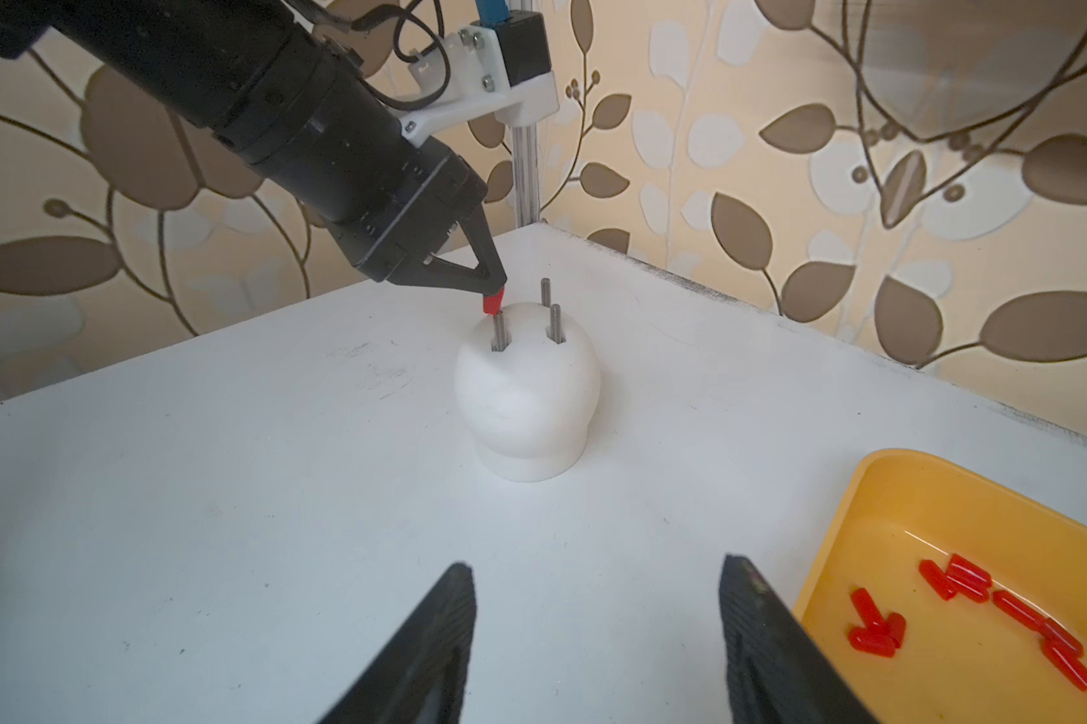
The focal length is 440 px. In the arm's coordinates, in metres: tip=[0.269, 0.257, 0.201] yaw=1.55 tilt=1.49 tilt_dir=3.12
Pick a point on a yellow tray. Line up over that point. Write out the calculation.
Yellow tray: at (969, 678)
Going straight down, the gripper lands: below the picture
Gap right in the picture ~ 0.219 m
Gap up in the picture ~ 0.068 m
Picture right, in the arm's axes = (cos(yaw), sin(yaw)) = (cos(1.55), sin(1.55)) = (0.021, 1.000)
Picture up, in the arm's axes = (-sin(yaw), cos(yaw)) = (-1.000, 0.021)
Move = gap right * picture right + gap up * picture up = 0.219 * (0.021, 1.000) + 0.068 * (-1.000, 0.021) = (-0.063, 0.220) m
Goal = tip + move = (0.269, 0.257) + (-0.063, 0.220) = (0.206, 0.477) m
Length of the move = sqrt((-0.063)**2 + 0.220**2) = 0.229 m
Lined up before moving (within 0.02 m)? 0.229 >= 0.02, so no
